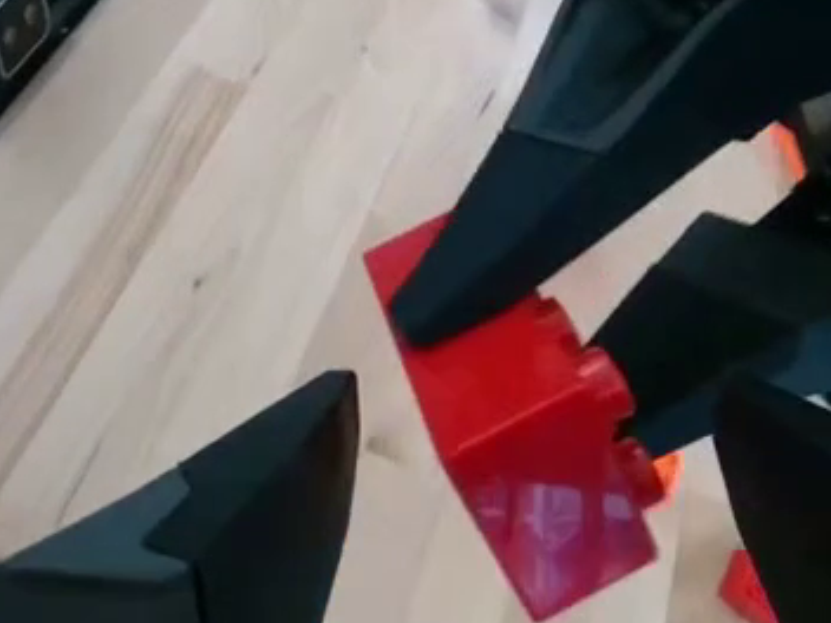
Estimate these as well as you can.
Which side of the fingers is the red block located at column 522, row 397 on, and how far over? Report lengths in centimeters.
0.2 to the left
